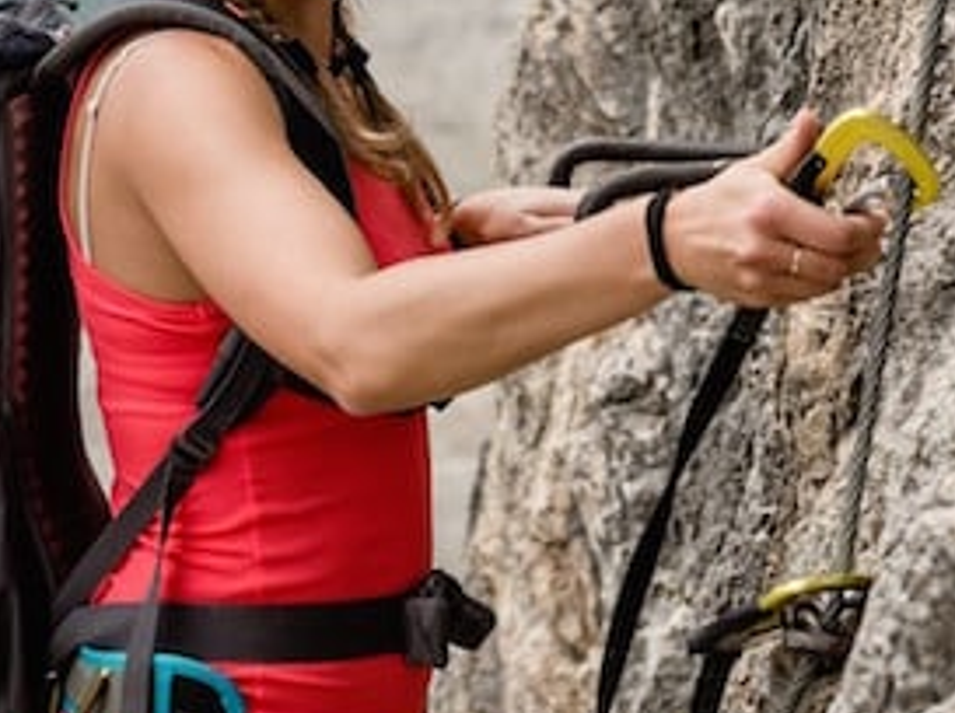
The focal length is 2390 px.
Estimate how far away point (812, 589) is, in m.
5.70
